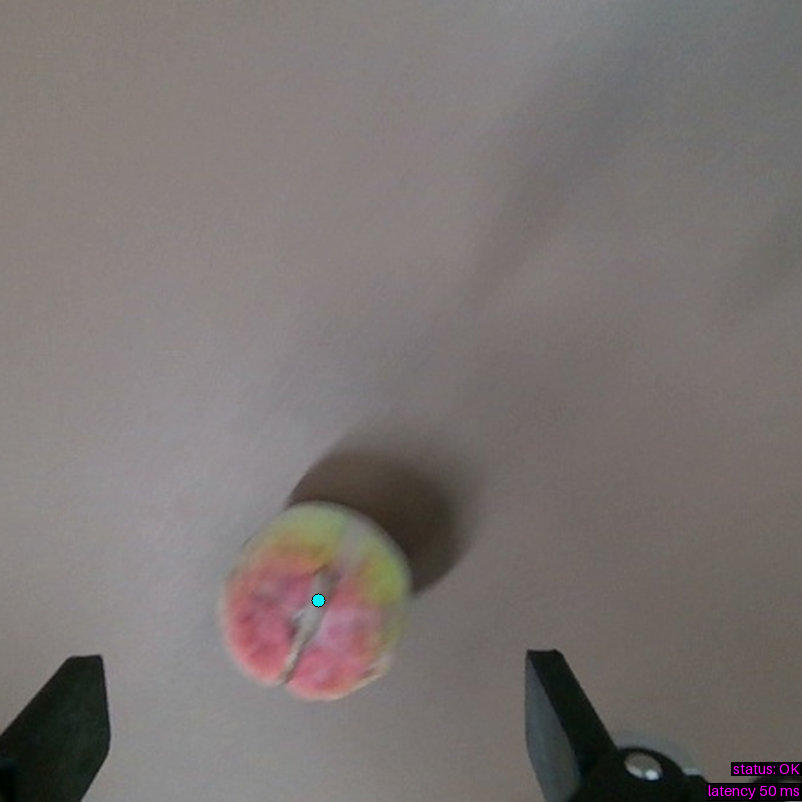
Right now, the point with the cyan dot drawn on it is 11 cm from the gripper tips.
